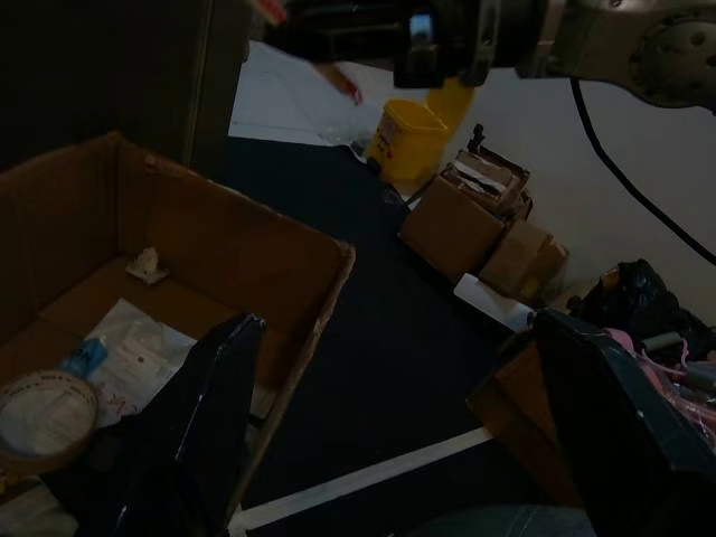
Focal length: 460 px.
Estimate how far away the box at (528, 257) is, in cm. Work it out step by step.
Real size: about 19.8 cm
Endpoints: (504, 293), (546, 232)
Apparent size = sqrt((546 - 504)^2 + (293 - 232)^2) = 74 px
Distance = focal length * real size / apparent size = 460 * 19.8 / 74 = 123.1 cm
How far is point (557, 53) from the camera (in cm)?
22.2
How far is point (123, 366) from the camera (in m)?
0.441
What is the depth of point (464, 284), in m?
1.289
